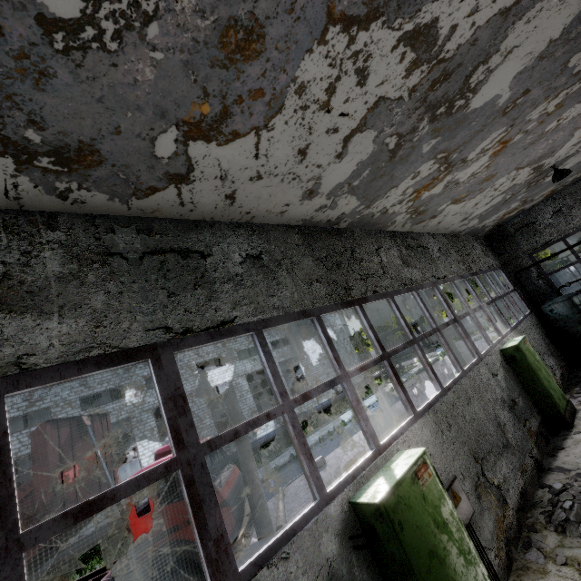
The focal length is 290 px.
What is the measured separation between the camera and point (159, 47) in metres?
2.37

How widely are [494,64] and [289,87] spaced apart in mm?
3202

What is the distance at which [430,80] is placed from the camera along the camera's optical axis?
3.89 m

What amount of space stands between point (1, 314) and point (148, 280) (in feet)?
4.41

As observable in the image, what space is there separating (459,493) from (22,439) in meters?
25.3

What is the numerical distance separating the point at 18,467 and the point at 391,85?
1739 inches

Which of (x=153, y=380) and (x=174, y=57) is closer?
(x=174, y=57)

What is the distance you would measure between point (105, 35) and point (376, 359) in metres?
5.46

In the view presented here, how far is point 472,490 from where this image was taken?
514 cm

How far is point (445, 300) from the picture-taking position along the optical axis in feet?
28.0

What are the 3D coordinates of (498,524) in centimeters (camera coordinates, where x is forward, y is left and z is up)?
(511, -367, -411)

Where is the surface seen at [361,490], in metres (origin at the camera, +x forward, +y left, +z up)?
(3.83, -0.94, -2.64)

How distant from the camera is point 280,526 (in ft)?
30.7

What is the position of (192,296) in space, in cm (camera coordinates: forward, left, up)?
(385, 130, -8)

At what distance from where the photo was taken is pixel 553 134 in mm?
7133

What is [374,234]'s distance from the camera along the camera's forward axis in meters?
7.86

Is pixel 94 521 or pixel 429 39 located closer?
pixel 429 39

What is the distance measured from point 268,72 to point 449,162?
4986 millimetres

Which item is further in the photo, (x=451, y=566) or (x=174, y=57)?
(x=451, y=566)

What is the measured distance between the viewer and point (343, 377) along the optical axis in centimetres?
475

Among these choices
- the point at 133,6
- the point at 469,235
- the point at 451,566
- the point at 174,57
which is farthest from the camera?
the point at 469,235

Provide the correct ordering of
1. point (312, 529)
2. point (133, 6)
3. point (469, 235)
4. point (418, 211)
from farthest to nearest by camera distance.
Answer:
point (469, 235) > point (418, 211) > point (312, 529) > point (133, 6)

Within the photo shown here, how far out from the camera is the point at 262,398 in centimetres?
3981
